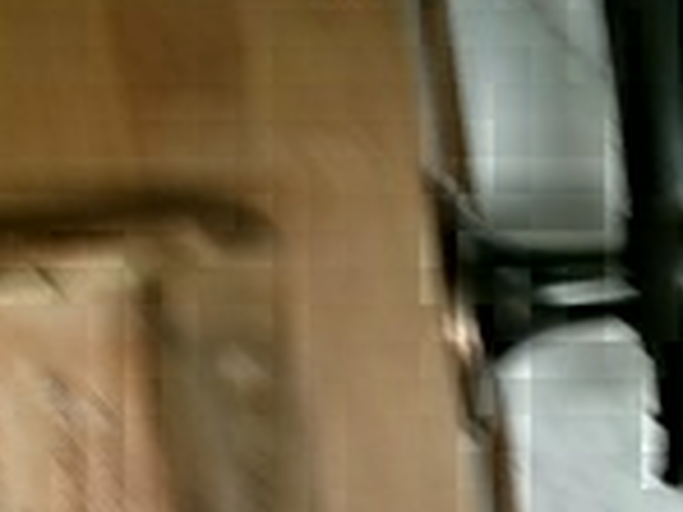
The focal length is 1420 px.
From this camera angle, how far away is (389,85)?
0.234m

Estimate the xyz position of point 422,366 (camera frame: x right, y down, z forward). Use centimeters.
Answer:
(1.3, 1.8, 23.6)

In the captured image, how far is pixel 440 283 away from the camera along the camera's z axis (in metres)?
0.236

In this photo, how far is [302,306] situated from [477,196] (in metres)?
0.125

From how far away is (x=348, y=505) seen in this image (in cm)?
23.8

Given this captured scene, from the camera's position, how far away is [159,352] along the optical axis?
17.8cm

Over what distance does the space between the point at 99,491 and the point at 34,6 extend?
84 mm

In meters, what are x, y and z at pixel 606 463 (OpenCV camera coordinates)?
(0.067, 0.053, 0.358)

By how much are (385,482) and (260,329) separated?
40mm

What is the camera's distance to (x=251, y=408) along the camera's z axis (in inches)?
8.01

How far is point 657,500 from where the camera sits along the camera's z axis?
356mm

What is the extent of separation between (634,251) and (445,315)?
5.6 centimetres

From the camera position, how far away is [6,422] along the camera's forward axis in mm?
204

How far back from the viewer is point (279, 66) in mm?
236

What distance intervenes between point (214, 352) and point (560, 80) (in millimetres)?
189

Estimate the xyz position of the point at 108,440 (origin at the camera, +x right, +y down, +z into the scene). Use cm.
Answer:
(-3.4, 2.7, 20.9)

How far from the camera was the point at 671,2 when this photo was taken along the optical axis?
271 mm
